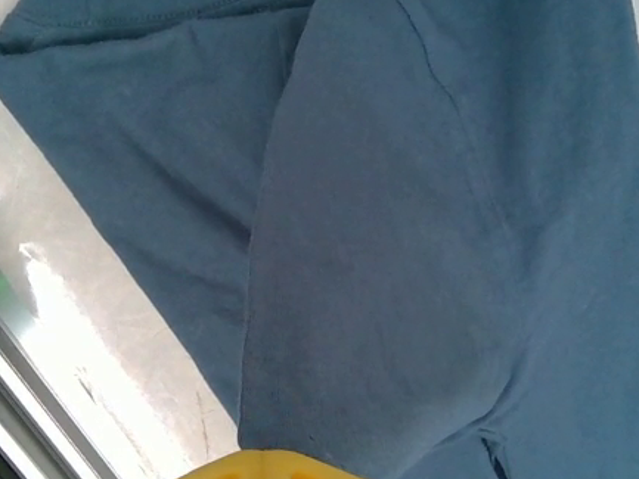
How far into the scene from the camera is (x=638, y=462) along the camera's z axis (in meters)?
0.29

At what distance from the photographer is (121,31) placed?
0.697 ft

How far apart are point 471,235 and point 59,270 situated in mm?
170

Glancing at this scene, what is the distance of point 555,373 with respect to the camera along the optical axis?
10.77 inches

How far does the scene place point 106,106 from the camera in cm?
21.5

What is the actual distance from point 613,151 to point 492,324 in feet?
0.28

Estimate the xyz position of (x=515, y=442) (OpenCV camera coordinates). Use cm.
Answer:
(9.1, 9.6, 27.6)

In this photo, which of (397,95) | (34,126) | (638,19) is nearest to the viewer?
(34,126)

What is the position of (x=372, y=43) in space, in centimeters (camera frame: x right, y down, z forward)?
(1.9, -7.4, 22.4)

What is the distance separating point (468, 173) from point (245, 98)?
95mm

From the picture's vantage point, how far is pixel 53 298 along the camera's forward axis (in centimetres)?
22.9

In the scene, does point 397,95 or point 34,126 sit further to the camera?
point 397,95

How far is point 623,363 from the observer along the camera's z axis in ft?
0.92

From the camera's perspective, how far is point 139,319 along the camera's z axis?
0.786ft

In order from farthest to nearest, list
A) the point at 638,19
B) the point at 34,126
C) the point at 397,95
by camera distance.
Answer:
the point at 638,19
the point at 397,95
the point at 34,126

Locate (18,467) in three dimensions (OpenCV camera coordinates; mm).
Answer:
(-135, 103, 243)

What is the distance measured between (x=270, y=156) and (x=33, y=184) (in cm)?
9.5

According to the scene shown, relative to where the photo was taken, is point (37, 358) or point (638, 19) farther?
point (638, 19)

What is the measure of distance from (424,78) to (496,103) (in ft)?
0.11

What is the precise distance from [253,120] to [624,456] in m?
0.24

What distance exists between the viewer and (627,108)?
25.0 cm

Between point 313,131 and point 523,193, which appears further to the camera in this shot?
point 523,193

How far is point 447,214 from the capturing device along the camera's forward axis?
0.801 feet
